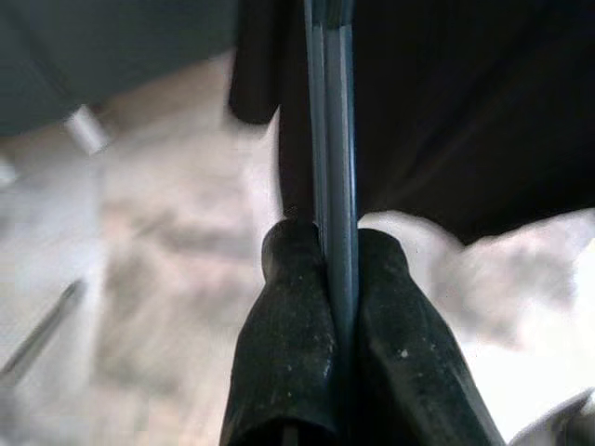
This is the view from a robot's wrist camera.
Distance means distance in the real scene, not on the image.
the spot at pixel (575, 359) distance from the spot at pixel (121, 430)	869 mm
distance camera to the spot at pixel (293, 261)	73 mm
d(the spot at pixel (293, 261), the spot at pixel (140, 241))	806 mm
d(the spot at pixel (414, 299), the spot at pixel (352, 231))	16 mm
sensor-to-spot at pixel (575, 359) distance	751 mm
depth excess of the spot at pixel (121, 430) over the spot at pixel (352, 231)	575 mm
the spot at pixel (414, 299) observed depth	64 mm
